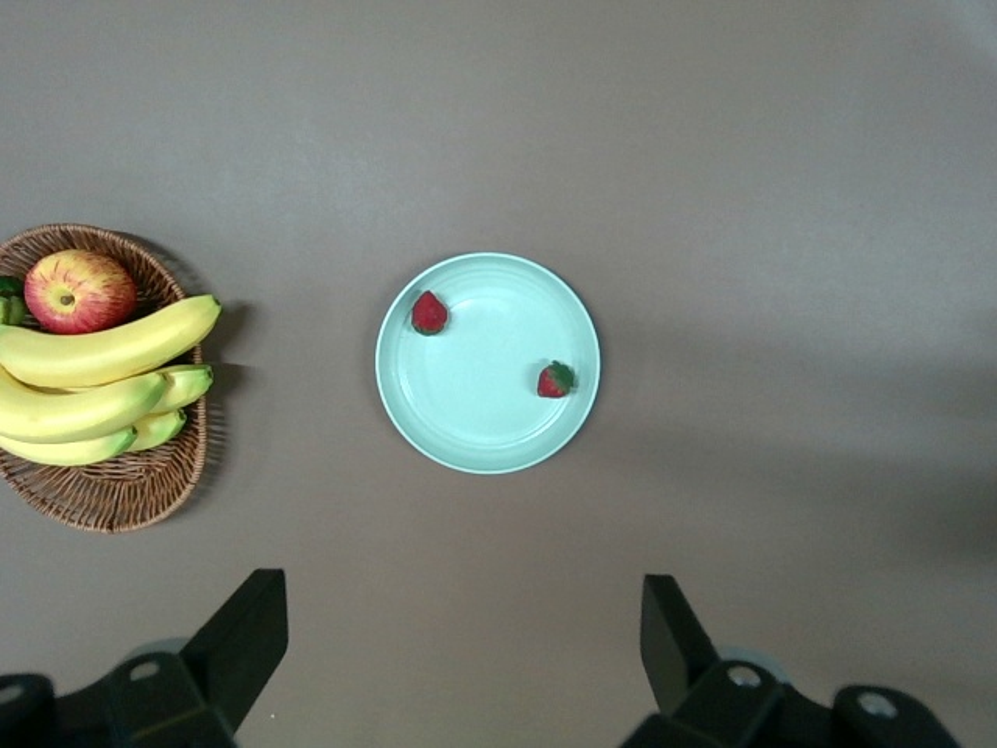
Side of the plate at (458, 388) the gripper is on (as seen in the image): right
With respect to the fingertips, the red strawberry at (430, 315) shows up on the left side of the frame.
